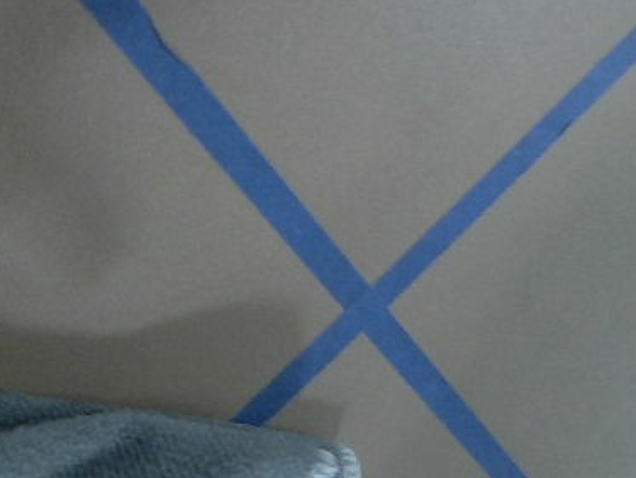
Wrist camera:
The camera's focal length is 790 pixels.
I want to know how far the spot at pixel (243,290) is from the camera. Roughly 23.4 centimetres.
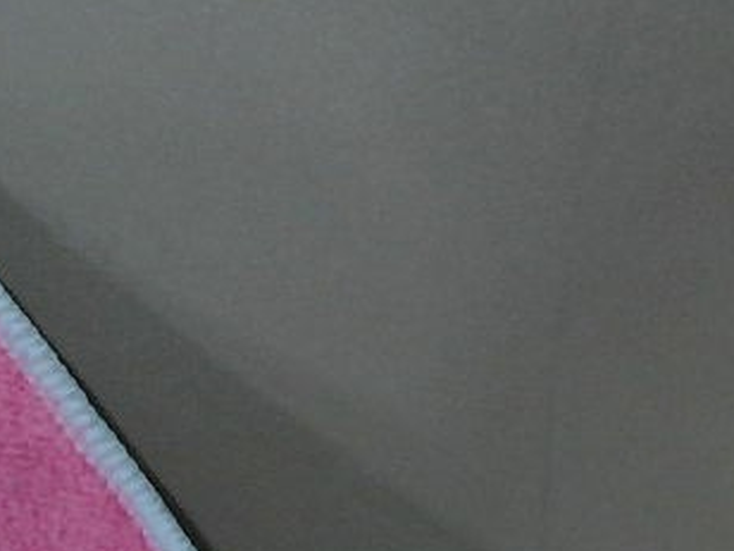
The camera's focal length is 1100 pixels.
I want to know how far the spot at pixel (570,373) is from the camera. Roughly 18.3 centimetres.
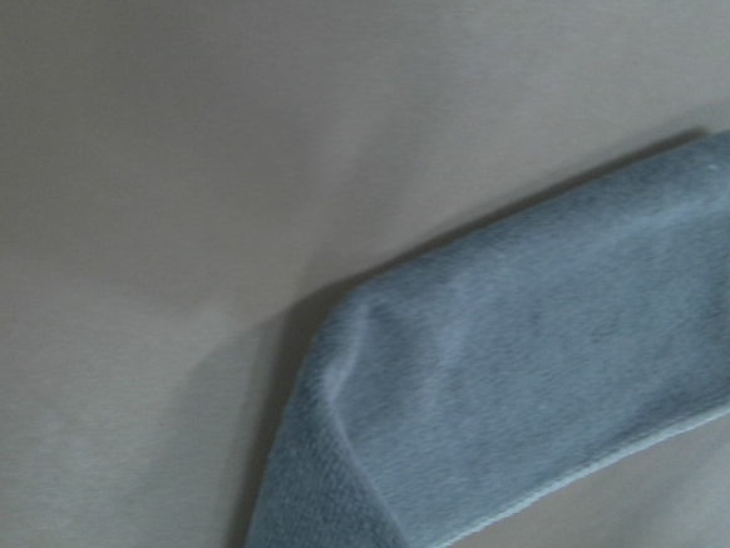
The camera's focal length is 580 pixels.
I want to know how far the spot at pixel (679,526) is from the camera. Roughly 30.4 centimetres.
